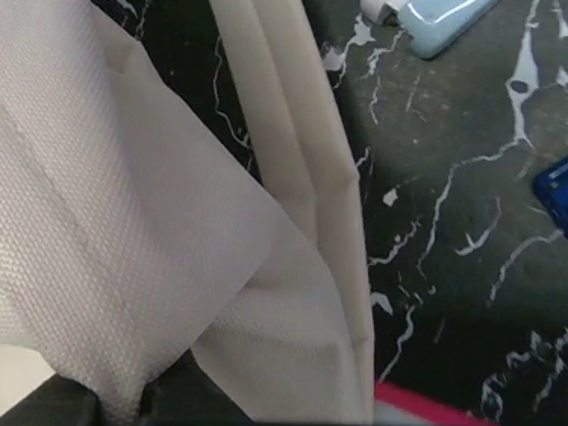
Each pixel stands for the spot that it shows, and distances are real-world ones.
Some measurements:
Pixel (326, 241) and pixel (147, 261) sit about 0.182 meters from each other.
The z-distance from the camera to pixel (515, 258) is 0.290 meters.
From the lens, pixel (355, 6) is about 0.292 meters away.
